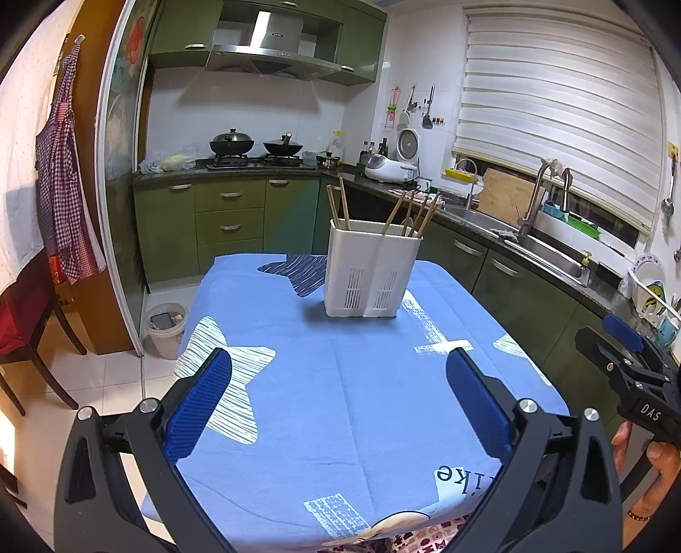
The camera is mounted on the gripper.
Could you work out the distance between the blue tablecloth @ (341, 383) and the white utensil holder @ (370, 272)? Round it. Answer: 0.18 metres
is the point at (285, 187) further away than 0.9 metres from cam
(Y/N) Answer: Y
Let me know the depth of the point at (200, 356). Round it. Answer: 0.32 metres
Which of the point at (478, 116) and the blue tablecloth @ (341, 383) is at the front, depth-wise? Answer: the blue tablecloth @ (341, 383)
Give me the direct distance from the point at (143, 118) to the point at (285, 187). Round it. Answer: 1.23 metres
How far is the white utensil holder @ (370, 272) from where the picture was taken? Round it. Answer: 0.41 metres
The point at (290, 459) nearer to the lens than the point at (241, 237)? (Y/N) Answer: Y
